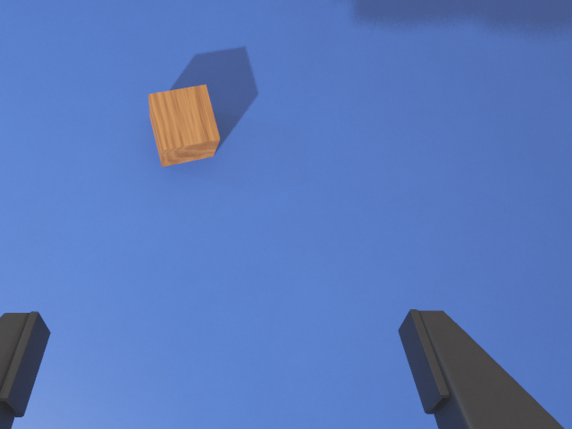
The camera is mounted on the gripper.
### How much lateral travel brings the tool tip in line with pixel (56, 147)? Reply in plain English.
0.13 metres to the left, roughly.

### Tell me how much farther the gripper must advance to line up with the block seen at (183, 124). Reply in plain English.
Around 0.19 metres forward.

### How far to the left or right of where the gripper is pointing is the block seen at (183, 124)? Reply in plain English.
Roughly 0.03 metres to the left for the block seen at (183, 124).

### If the gripper were to line up with pixel (16, 63), would it shift left or right? Reply in plain English.
It's left for pixel (16, 63).

